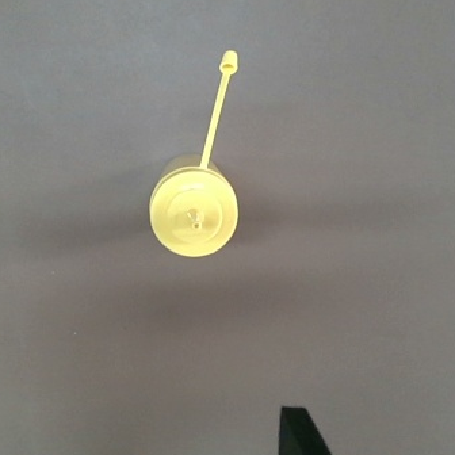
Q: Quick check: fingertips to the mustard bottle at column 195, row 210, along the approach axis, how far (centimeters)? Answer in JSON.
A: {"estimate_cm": 20.0}
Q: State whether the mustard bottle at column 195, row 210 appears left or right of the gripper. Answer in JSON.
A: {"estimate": "right"}
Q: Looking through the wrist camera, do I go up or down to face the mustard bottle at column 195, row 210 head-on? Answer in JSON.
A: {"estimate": "up"}
